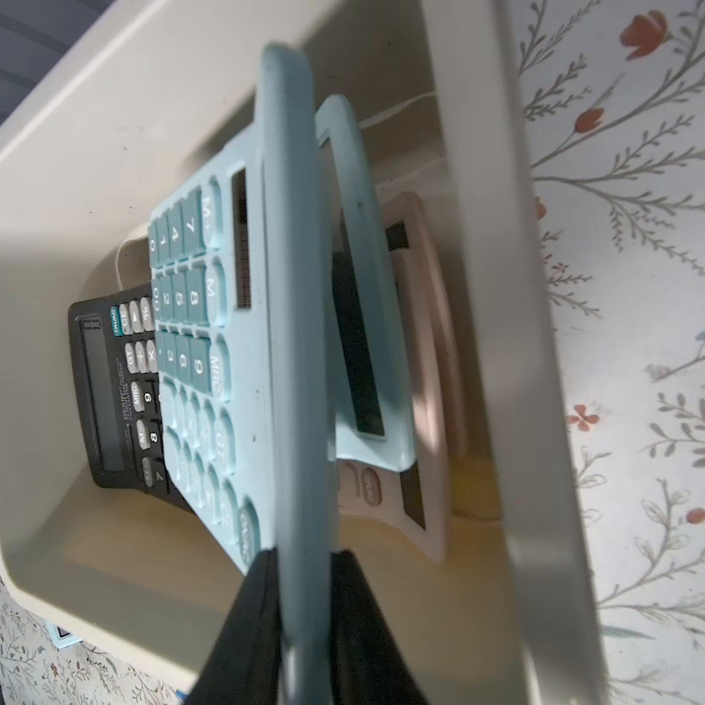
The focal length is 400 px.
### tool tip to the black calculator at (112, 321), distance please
20.2 cm

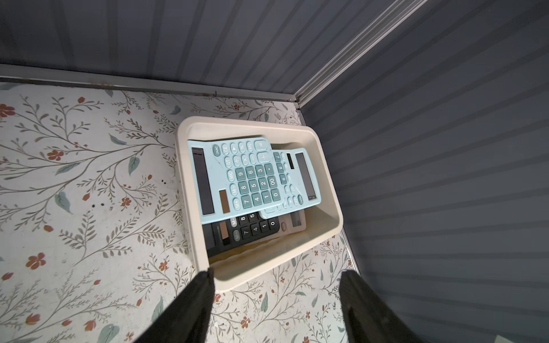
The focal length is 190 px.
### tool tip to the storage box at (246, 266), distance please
18.0 cm

